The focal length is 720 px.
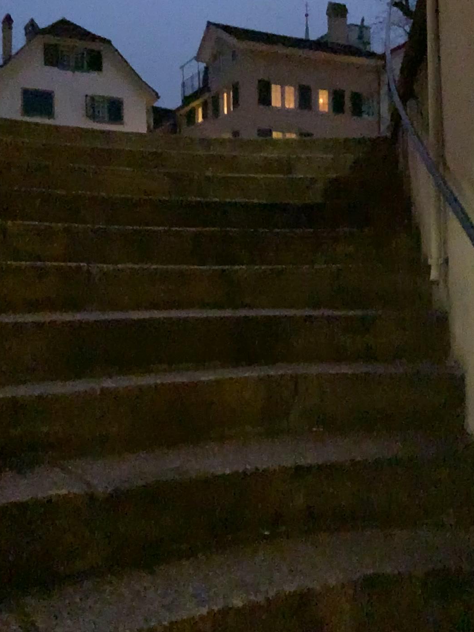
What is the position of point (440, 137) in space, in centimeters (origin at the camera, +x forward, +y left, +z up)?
(230, -66, 58)

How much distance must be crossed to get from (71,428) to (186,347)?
548 mm

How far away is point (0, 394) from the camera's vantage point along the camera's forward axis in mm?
1864

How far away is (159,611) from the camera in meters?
1.35

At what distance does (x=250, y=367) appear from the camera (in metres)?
2.24

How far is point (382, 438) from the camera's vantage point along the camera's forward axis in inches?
78.3

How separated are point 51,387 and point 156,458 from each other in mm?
388

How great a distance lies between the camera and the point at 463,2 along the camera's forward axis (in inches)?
75.4

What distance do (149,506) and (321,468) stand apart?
46 centimetres

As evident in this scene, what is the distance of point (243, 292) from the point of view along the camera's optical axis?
268 centimetres

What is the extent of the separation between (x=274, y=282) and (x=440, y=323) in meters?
0.64

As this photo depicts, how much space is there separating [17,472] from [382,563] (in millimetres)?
829

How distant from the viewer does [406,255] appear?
118 inches

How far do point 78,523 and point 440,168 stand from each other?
61.1 inches

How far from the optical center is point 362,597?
154 cm

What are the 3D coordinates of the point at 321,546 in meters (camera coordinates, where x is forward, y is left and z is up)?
(1.65, -0.19, -0.52)

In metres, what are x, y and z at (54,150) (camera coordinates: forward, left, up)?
(3.56, 0.91, 0.83)

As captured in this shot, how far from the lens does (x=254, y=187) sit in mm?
3540
